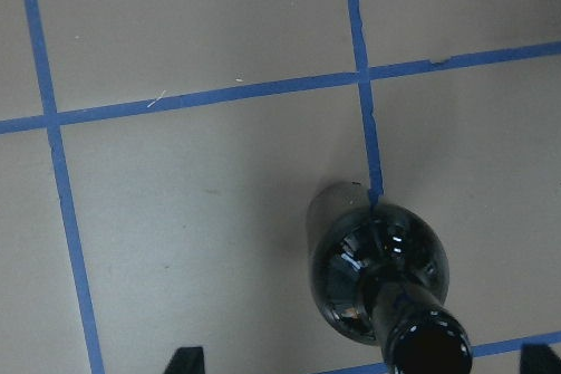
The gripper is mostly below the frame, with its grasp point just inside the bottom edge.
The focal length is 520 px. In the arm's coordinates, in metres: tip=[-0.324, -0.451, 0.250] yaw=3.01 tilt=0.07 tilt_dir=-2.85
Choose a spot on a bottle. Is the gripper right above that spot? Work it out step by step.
Bottle: pixel (378, 259)
Spot straight below the gripper: (333, 277)
Offset right in the image: about 0.021 m
Offset up in the image: about 0.010 m
Image right, in the arm's axes = (cos(yaw), sin(yaw)) = (cos(3.01), sin(3.01)) = (-0.991, 0.131)
Image up, in the arm's axes = (-sin(yaw), cos(yaw)) = (-0.131, -0.991)
Move = offset right * image right + offset up * image up = 0.021 * (-0.991, 0.131) + 0.010 * (-0.131, -0.991) = (-0.022, -0.007) m
New position = tip + move = (-0.324, -0.451) + (-0.022, -0.007) = (-0.346, -0.458) m
Distance to move = sqrt((-0.022)^2 + (-0.007)^2) = 0.023 m
Lined up (within 0.02 m)? 0.023 >= 0.02, so no
